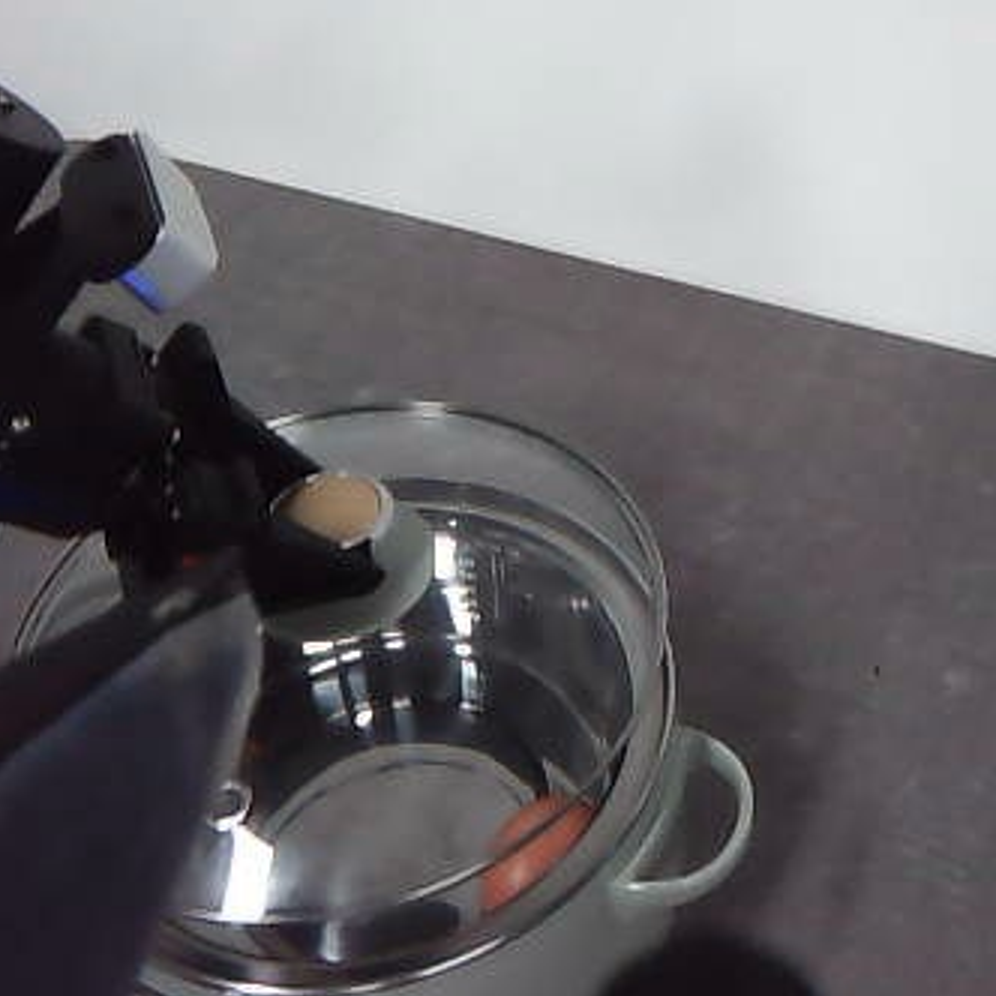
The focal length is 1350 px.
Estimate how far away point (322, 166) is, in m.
1.053
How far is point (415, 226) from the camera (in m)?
1.029
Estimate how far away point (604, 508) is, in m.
0.592
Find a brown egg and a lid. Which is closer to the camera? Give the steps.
Brown egg: at (565, 838), depth ≈ 51.6 cm
Lid: at (445, 763), depth ≈ 61.1 cm
Depths: 51.6 < 61.1
Answer: brown egg
